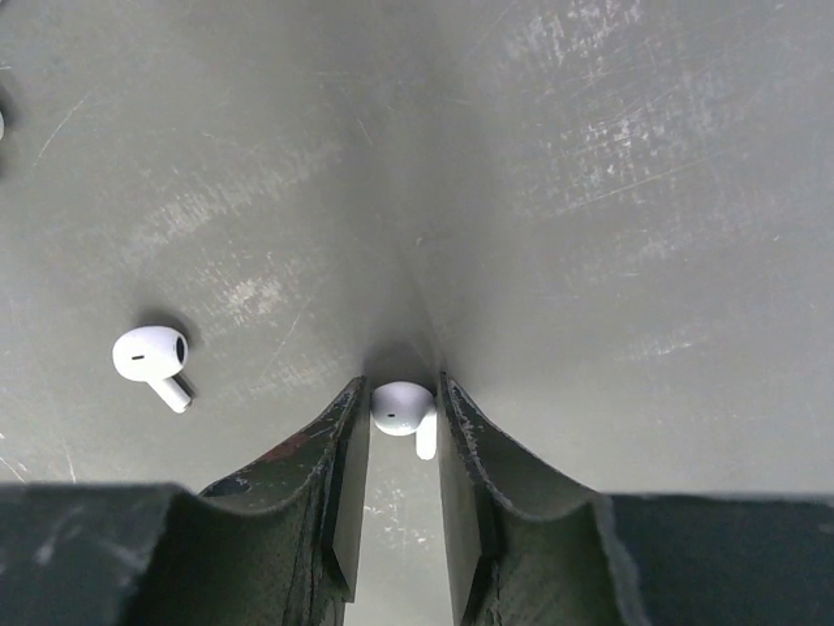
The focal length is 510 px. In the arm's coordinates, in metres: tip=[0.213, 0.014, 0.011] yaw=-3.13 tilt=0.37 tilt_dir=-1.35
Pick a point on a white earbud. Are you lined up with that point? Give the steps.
White earbud: pixel (151, 352)
Where the gripper would land: (404, 386)
Gap right in the picture: about -0.067 m
Gap up in the picture: about 0.015 m
Picture right, in the arm's axes = (cos(yaw), sin(yaw)) = (cos(-3.13), sin(-3.13)) = (-1.000, -0.012)
Picture up, in the arm's axes = (-sin(yaw), cos(yaw)) = (0.012, -1.000)
Move = gap right * picture right + gap up * picture up = -0.067 * (-1.000, -0.012) + 0.015 * (0.012, -1.000) = (0.067, -0.014) m
Target = tip + move = (0.213, 0.014) + (0.067, -0.014) = (0.280, 0.000) m
Distance to move = sqrt(0.067^2 + (-0.014)^2) = 0.068 m
Lined up (within 0.02 m)? 0.068 >= 0.02, so no
